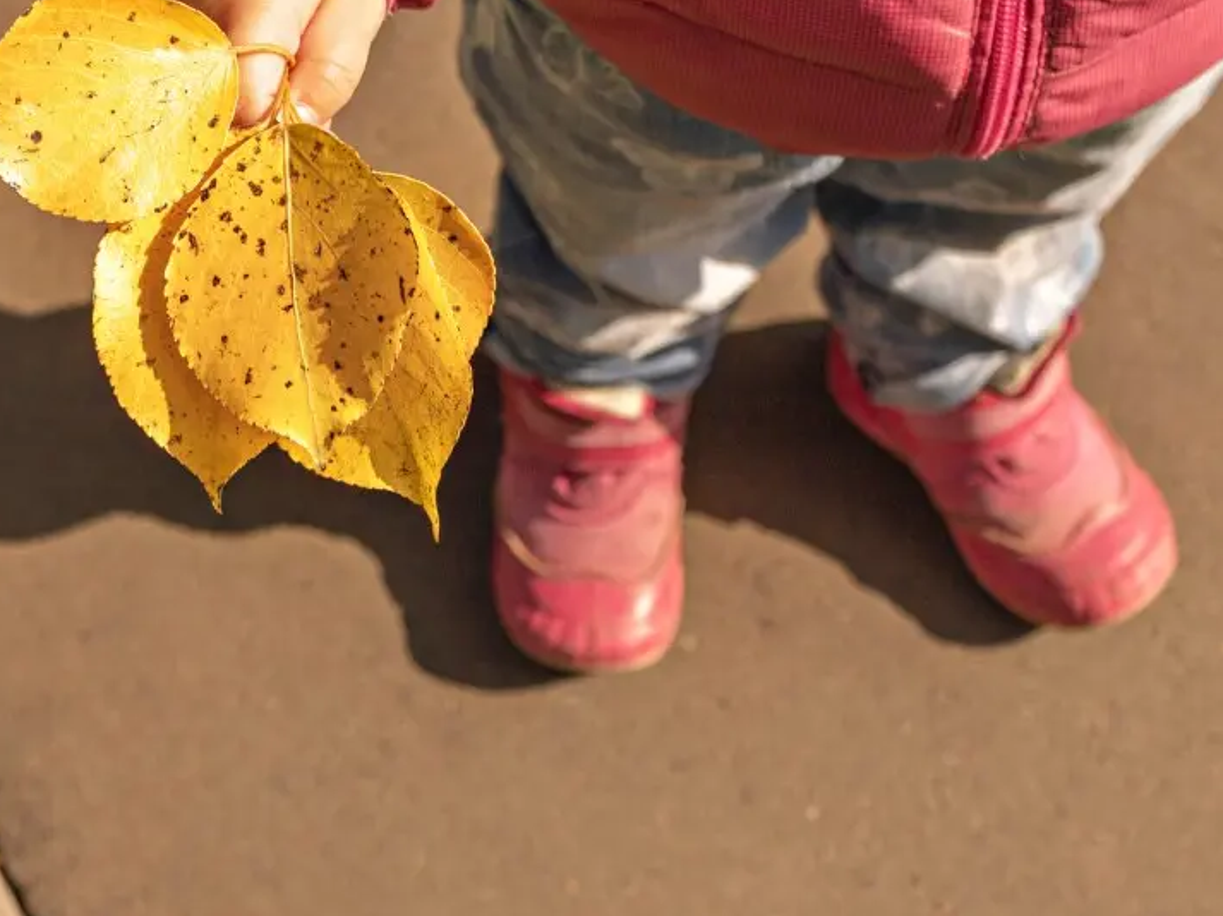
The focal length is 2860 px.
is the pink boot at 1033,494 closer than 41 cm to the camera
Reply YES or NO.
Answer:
NO.
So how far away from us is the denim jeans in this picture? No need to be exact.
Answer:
About 84 cm.
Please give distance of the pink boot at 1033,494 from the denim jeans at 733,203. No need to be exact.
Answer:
About 20 cm.
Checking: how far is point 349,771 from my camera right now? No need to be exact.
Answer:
About 98 cm.
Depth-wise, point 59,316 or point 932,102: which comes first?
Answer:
Point 932,102.
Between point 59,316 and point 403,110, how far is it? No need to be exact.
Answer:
About 15 cm.
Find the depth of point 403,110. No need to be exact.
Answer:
About 109 cm.
